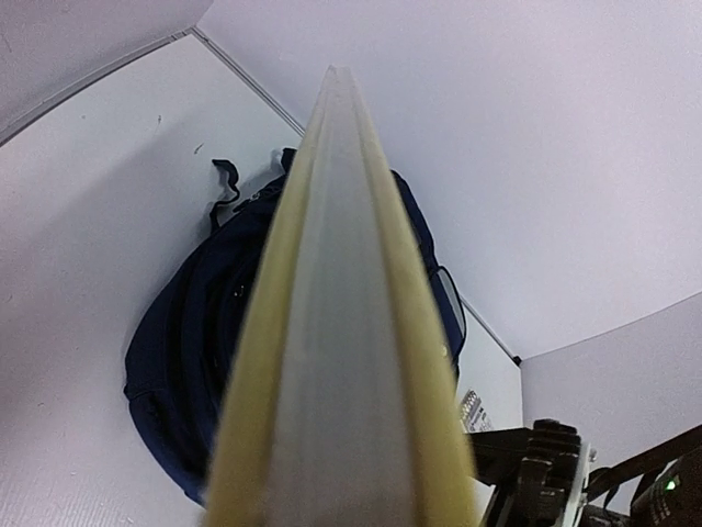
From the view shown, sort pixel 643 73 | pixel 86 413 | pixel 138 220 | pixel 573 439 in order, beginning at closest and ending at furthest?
1. pixel 573 439
2. pixel 86 413
3. pixel 138 220
4. pixel 643 73

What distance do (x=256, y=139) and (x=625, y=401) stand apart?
995 millimetres

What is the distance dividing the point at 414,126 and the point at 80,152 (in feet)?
1.628

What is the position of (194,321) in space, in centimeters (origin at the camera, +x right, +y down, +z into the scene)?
(-12.4, 5.4, 29.5)

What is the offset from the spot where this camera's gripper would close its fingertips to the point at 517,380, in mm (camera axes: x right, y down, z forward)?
(479, 286, 814)

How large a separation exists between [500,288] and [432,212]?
274 millimetres

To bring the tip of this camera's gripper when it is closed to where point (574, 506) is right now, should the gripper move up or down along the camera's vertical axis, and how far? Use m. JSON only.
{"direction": "down", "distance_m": 0.054}

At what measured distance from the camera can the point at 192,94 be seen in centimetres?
45.1

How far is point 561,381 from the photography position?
87.4 centimetres

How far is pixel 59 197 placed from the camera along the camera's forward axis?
277 mm

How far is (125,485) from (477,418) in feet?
2.043

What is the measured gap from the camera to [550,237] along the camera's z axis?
2.259 ft

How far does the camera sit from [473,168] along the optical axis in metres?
0.627

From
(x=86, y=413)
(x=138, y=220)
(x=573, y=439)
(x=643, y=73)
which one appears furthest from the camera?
(x=643, y=73)

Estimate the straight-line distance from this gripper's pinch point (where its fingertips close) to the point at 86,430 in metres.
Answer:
0.255

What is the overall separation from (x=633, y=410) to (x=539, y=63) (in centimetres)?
80.2

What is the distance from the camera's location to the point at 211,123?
0.461 meters

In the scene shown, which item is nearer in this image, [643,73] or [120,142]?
[120,142]

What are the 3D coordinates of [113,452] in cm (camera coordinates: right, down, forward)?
(-18.4, 15.8, 23.3)

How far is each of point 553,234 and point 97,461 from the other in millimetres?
805

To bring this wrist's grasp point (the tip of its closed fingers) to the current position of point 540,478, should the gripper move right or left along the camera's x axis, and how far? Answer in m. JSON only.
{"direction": "right", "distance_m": 0.084}

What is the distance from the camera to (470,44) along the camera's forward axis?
1.566 ft

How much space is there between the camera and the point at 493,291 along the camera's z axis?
2.732ft

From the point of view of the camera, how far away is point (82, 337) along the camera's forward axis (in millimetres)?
254

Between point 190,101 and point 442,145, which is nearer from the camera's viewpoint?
point 190,101

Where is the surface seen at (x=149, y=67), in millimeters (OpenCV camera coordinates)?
(-257, -253, 411)

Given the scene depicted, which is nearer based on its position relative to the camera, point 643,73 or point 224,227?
point 224,227
